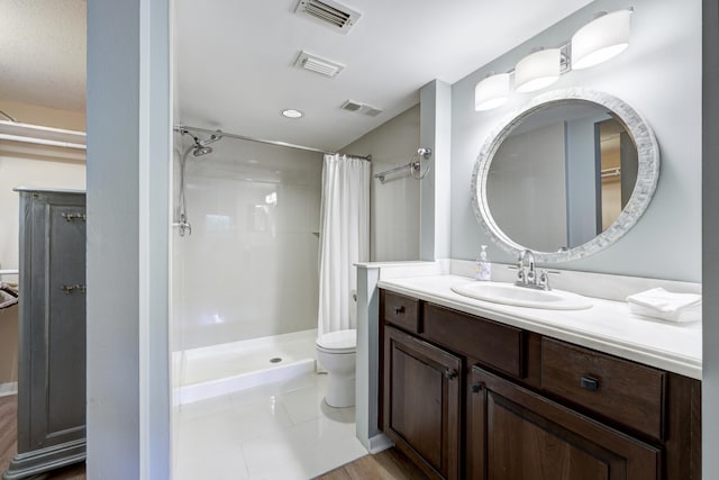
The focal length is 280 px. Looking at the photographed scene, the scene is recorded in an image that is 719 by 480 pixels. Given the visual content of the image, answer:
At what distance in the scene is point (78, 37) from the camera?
56.9 inches

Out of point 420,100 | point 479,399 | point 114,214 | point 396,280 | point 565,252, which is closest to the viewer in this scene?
point 114,214

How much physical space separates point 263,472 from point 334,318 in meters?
1.26

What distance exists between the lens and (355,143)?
2961 millimetres

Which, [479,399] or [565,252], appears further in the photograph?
[565,252]

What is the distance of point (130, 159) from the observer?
2.27 ft

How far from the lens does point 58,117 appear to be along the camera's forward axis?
2.13 meters

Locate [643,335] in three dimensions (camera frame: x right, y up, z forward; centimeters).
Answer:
(71, -24, 71)

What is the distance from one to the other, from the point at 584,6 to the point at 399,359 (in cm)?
180

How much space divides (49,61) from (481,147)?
2.54m

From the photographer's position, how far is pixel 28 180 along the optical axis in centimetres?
201

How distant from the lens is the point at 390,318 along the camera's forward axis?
4.81ft

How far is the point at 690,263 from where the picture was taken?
37.4 inches

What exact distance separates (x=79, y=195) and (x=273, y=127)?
1.57 m

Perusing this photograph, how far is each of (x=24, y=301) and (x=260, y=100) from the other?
1714 millimetres

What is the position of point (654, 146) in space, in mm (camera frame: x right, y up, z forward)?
(1089, 344, 1035)

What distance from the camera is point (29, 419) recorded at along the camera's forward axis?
1291 mm

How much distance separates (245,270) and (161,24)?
2350mm

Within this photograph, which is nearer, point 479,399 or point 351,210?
point 479,399

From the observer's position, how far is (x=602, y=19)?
42.3 inches

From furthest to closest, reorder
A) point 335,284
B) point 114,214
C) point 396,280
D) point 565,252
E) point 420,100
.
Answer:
1. point 335,284
2. point 420,100
3. point 396,280
4. point 565,252
5. point 114,214

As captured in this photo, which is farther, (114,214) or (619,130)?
(619,130)

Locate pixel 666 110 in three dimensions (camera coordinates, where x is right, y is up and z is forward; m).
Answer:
(1.11, 0.47, 1.01)
